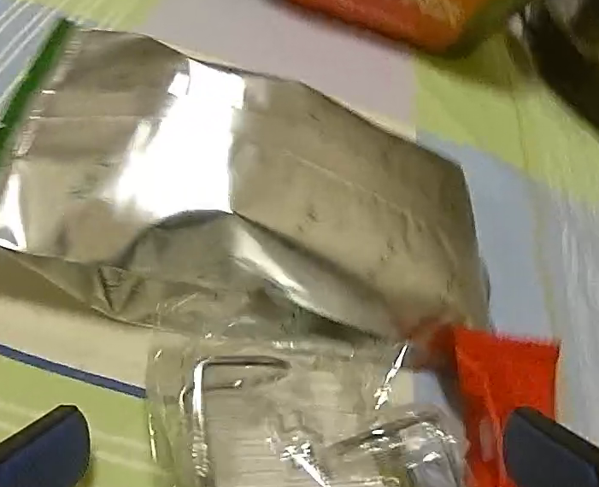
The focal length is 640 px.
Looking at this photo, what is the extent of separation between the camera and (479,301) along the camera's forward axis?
22.2 cm

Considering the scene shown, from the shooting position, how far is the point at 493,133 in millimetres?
337

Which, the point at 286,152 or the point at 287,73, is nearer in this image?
the point at 286,152

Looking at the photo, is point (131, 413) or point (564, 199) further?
point (564, 199)

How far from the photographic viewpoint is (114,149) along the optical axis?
0.171 metres

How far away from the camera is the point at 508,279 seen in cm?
26.2

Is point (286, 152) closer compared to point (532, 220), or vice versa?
point (286, 152)

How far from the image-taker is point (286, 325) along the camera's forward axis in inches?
7.34

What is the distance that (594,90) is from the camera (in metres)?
0.378

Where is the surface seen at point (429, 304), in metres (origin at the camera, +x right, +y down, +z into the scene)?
(0.042, 0.020, 0.203)

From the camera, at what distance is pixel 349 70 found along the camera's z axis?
0.321 metres

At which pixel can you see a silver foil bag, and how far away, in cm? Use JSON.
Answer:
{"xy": [226, 191], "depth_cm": 17.1}

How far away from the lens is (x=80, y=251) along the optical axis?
0.159 m

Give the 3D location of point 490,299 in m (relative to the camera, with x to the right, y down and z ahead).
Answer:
(0.077, 0.022, 0.250)

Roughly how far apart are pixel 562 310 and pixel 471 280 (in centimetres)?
7.2

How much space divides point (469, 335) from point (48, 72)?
15.8 cm

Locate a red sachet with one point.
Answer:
(499, 405)

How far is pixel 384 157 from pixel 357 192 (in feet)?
0.064

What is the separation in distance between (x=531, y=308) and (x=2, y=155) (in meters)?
0.210
